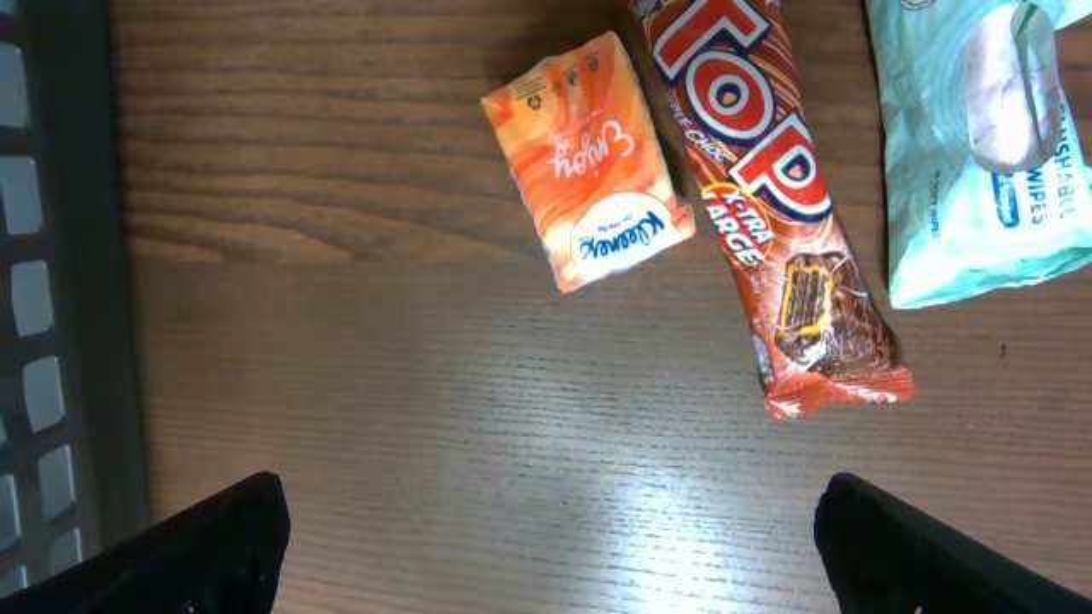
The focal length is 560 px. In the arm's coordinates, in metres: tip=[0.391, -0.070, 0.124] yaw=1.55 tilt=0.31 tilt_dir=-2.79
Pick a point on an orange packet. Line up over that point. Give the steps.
Orange packet: at (570, 120)
Spot straight below the gripper: (586, 337)
Offset right in the picture ≈ -0.006 m
Offset up in the picture ≈ 0.081 m
Picture right, in the arm's axes = (cos(yaw), sin(yaw)) = (cos(1.55), sin(1.55)) = (0.021, 1.000)
Picture up, in the arm's axes = (-sin(yaw), cos(yaw)) = (-1.000, 0.021)
Move = offset right × picture right + offset up × picture up = -0.006 × (0.021, 1.000) + 0.081 × (-1.000, 0.021) = (-0.081, -0.004) m
Goal = tip + move = (0.391, -0.070) + (-0.081, -0.004) = (0.310, -0.074) m
Distance to move = √((-0.081)² + (-0.004)²) = 0.081 m
Lined up before moving (within 0.02 m)? 0.081 ≥ 0.02, so no
